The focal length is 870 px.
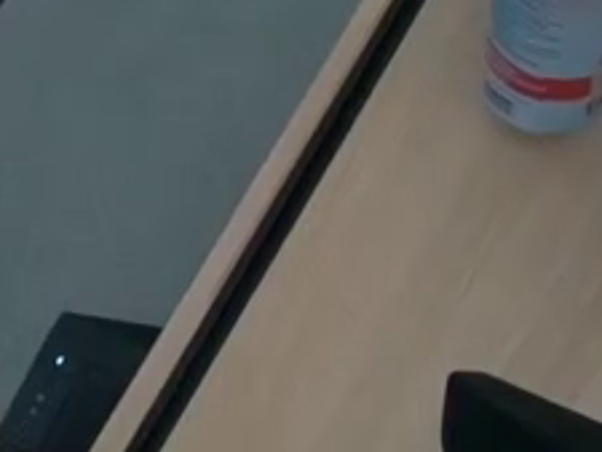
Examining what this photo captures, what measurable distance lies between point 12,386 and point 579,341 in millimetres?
1133

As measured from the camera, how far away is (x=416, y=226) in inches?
15.85

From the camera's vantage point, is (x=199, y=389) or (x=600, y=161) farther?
(x=600, y=161)

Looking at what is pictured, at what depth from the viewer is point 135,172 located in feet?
4.834

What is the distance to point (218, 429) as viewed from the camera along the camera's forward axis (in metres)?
0.371

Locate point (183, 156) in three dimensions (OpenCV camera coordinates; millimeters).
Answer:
(-205, -118, 1476)

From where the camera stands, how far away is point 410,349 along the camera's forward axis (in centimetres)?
37.9

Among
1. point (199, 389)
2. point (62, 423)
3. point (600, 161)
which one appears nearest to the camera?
point (199, 389)

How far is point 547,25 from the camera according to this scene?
339 mm

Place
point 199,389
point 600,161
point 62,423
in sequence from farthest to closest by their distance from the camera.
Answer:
point 62,423 → point 600,161 → point 199,389

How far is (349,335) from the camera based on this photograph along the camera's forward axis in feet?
1.260

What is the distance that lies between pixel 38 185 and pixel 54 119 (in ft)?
0.449

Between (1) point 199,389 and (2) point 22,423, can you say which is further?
(2) point 22,423

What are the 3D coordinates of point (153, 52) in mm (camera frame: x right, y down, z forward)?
(-273, -318, 1580)

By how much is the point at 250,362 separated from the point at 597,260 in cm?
15.4

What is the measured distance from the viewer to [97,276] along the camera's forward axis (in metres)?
1.397

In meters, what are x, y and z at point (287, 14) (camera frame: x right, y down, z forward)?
(-0.031, -0.376, 1.582)

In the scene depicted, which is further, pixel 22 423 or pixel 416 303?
pixel 22 423

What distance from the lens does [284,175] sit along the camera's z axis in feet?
1.493

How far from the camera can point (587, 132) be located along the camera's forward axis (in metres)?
0.415

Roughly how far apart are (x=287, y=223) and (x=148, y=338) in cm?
42.9

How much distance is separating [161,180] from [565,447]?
1403mm

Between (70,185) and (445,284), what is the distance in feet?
3.886
